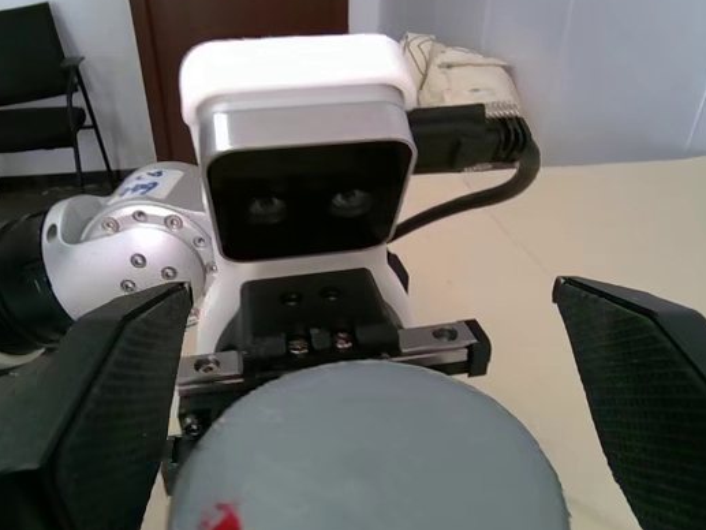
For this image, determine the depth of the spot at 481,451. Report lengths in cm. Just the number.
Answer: 7.6
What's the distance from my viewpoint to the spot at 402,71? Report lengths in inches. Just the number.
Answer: 4.4
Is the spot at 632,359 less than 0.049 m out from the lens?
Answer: No
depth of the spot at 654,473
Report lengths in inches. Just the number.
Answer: 2.9
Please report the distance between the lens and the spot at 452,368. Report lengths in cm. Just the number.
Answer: 13.0
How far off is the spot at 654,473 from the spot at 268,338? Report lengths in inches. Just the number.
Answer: 3.0
